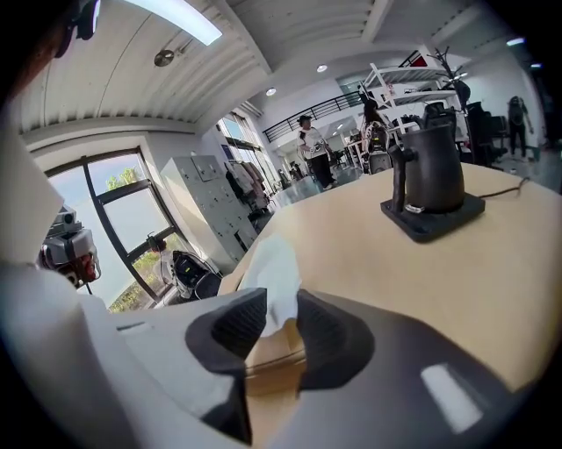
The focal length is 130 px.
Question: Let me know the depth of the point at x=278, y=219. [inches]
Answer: Roughly 26.5 in from the viewpoint.

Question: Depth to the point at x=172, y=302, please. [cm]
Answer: I'd estimate 114.6 cm.

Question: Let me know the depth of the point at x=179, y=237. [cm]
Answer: 180.1 cm, roughly.

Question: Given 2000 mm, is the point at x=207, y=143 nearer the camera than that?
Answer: nope

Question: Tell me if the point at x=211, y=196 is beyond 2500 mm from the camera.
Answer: nope

